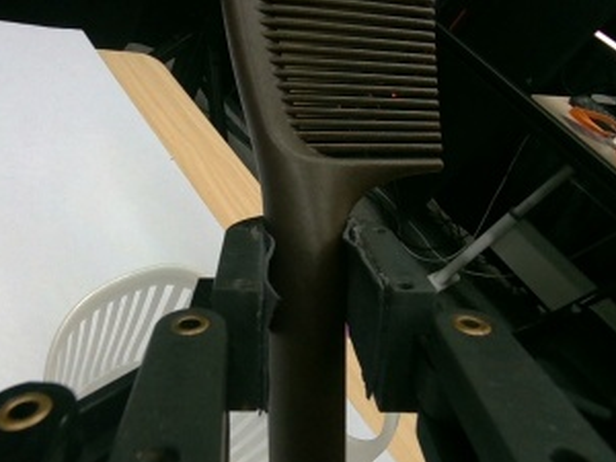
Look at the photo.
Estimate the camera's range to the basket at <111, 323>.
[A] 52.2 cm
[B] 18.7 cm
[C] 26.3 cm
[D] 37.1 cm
[B]

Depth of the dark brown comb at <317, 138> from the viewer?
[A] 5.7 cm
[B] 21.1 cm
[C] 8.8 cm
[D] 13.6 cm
[C]

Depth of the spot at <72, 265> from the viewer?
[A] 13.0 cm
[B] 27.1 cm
[B]

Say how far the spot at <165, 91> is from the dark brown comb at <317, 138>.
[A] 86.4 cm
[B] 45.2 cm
[B]

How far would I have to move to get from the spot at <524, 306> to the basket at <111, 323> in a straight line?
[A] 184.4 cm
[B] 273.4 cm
[A]

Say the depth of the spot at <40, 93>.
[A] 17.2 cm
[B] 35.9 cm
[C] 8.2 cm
[B]

